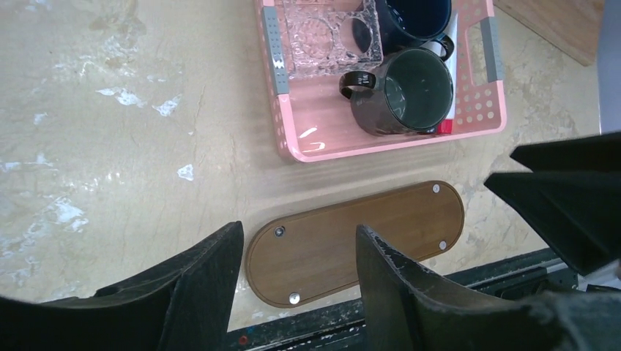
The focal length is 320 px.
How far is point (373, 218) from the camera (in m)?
0.389
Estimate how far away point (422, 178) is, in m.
0.452
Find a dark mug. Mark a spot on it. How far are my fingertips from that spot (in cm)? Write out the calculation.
Where the fingertips would meet: at (299, 229), depth ≈ 14.8 cm
Dark mug: at (402, 102), depth ≈ 36.6 cm
Forward = object depth − fingertip depth = 36.6 − 14.8 = 21.8 cm
Right of the fingertips ≈ 10.9 cm
Down from the fingertips ≈ -11.0 cm
Distance = √(forward² + right² + down²) = √(21.8² + 10.9² + (-11.0)²) = 26.7 cm
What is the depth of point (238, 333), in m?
0.354
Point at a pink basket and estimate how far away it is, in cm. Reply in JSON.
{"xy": [320, 134], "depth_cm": 39.0}
